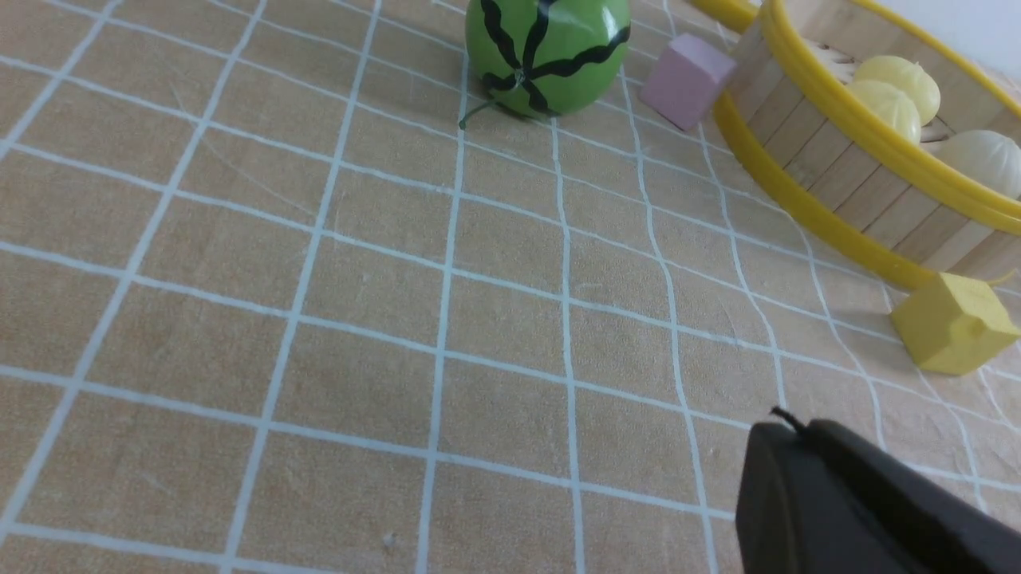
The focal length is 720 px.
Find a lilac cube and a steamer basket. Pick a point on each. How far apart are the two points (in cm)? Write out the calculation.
Lilac cube: at (686, 82), depth ≈ 40.0 cm
Steamer basket: at (909, 218), depth ≈ 37.6 cm
Gap across the image ≈ 13.5 cm
Depth gap = 40.0 - 37.6 = 2.4 cm
Distance = sqrt(gap across the image^2 + depth gap^2) = sqrt(13.5^2 + 2.4^2) = 13.7 cm
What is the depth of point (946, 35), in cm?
78.2
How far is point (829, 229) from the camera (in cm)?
39.5
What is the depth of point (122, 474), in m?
0.18
